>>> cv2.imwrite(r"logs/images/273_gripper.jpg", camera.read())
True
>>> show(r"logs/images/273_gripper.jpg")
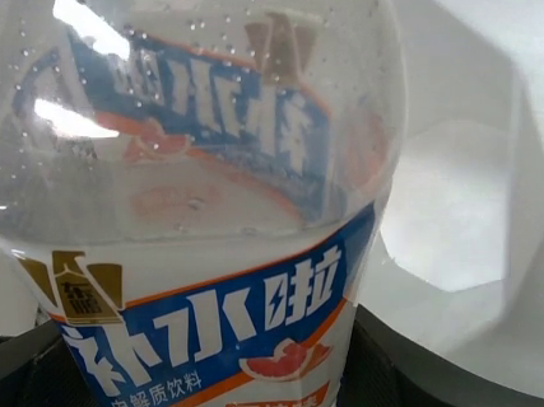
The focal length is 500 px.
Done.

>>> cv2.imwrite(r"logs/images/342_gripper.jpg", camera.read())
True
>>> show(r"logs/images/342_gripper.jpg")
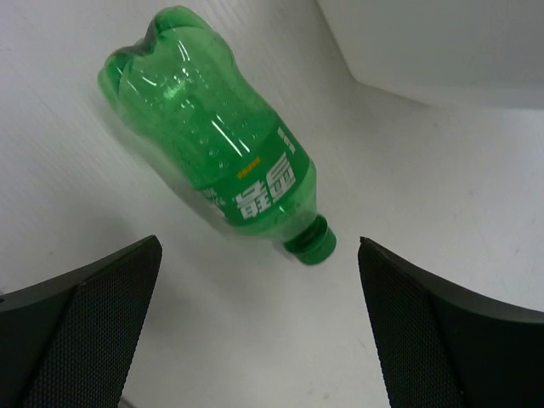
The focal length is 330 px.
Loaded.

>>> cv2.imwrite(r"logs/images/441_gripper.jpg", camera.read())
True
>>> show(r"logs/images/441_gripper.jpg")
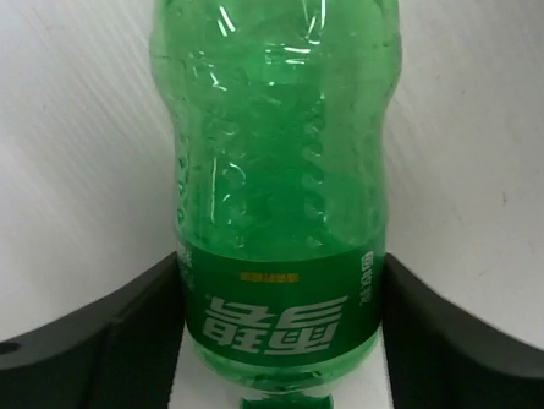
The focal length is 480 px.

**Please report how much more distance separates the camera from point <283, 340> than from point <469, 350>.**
Around 42 mm

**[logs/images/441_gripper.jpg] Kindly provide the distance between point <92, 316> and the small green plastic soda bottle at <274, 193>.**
Around 46 mm

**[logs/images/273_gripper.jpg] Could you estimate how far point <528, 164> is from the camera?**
Around 429 mm

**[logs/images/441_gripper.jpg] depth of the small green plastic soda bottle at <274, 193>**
Around 111 mm

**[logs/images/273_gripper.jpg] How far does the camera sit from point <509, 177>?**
Around 437 mm

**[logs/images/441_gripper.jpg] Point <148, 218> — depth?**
Around 170 mm

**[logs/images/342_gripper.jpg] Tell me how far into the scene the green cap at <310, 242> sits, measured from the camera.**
Around 211 mm

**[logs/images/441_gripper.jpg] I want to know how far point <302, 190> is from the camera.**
Around 111 mm

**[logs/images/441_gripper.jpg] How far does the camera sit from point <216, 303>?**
Around 119 mm

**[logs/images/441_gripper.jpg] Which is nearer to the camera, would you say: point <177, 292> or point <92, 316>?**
Point <92, 316>

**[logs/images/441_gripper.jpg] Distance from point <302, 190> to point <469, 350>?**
Around 52 mm

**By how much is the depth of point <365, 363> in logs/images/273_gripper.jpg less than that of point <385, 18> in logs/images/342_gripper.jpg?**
49 mm

